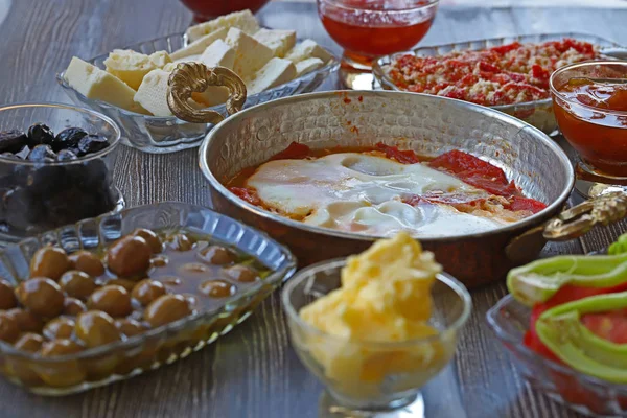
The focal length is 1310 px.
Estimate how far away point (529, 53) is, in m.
0.889
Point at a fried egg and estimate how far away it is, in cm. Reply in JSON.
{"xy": [367, 194], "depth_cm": 71.4}
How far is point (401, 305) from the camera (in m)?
0.548
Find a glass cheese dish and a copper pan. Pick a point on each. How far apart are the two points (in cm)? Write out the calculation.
Glass cheese dish: at (171, 125), depth: about 77.9 cm
Copper pan: at (403, 133), depth: about 78.3 cm
Offset in the image plane: about 13.8 cm
Depth offset = 78.3 - 77.9 = 0.4 cm
Straight-line distance = sqrt(offset in the image plane^2 + depth offset^2) = sqrt(13.8^2 + 0.4^2) = 13.8 cm
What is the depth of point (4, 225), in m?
0.674
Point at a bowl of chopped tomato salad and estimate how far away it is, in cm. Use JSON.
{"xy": [492, 71], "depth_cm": 85.4}
